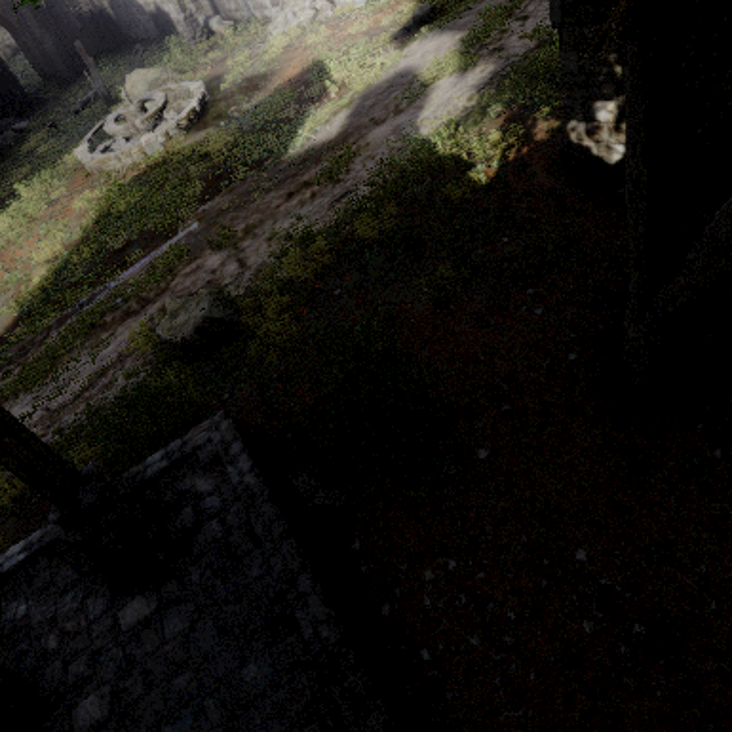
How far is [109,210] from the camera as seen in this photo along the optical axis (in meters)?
14.8

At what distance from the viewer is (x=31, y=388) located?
10.8 meters

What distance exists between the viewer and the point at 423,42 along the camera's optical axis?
14483 millimetres

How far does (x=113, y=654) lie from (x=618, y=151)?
355 inches

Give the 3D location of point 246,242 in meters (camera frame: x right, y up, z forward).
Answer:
(-2.33, 2.40, 11.49)

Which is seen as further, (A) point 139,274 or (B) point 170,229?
(B) point 170,229

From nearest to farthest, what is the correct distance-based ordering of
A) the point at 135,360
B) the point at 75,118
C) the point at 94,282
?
the point at 135,360 → the point at 94,282 → the point at 75,118

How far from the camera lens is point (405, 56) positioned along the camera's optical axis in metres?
14.3

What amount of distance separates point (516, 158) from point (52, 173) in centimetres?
1530

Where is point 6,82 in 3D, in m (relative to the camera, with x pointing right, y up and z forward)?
(-17.69, 13.95, 28.23)

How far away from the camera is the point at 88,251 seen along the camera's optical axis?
13.4 m

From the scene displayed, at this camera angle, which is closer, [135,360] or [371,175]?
[135,360]

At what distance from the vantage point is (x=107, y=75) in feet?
80.2

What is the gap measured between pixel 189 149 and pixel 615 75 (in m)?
10.6

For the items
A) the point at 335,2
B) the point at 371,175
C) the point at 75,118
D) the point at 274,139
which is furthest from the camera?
the point at 75,118

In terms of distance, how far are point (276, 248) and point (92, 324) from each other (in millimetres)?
3970

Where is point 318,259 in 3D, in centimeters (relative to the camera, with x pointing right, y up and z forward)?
(-83, 182, 1020)

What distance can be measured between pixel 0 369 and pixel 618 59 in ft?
38.5

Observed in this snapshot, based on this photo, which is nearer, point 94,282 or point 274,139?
point 94,282

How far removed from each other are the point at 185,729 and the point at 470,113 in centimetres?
1088

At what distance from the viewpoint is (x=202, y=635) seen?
585cm

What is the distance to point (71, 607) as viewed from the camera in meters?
6.52

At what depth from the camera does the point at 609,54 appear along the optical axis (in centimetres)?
791
